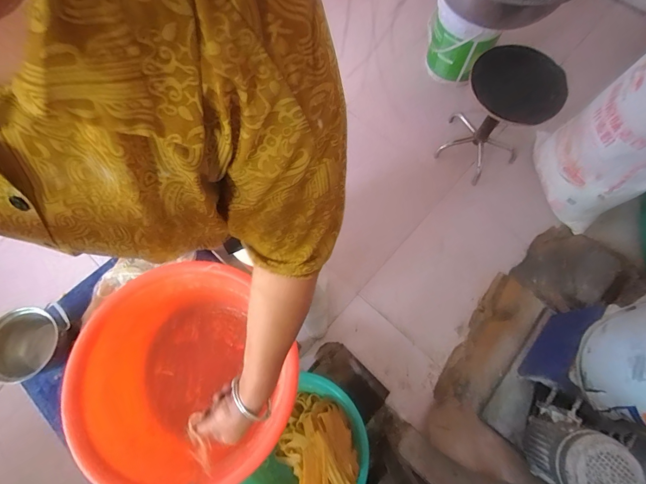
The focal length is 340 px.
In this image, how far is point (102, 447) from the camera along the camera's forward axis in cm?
65.4

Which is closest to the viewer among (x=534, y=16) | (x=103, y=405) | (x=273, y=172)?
(x=273, y=172)

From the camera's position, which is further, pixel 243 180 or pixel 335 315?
pixel 335 315

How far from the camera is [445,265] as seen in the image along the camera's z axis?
4.301 feet

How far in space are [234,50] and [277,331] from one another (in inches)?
14.22

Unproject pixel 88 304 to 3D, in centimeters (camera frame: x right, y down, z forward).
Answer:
(-57.0, 15.3, 84.4)

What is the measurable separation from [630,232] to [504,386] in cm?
74.2

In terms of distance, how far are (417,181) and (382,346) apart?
2.263 feet

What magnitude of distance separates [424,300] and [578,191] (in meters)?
0.650

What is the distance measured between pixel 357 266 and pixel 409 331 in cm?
30.7

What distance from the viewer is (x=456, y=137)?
1.424 m

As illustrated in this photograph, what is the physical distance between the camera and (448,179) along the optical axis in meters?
1.400

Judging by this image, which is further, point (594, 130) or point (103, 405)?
point (594, 130)

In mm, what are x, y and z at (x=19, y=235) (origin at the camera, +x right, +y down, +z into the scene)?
(-249, -6, 287)

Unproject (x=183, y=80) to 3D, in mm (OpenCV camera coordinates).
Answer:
(-77, -89, 191)

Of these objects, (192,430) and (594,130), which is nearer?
(192,430)

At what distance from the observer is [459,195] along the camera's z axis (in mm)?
1372

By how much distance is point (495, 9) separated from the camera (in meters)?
1.067

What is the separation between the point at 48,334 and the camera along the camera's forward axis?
2.796 feet

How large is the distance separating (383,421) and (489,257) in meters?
0.719

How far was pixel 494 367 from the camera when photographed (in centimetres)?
117.7

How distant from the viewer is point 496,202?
1351 mm

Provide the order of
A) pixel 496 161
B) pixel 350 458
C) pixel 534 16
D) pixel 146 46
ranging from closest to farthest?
pixel 146 46 < pixel 350 458 < pixel 534 16 < pixel 496 161
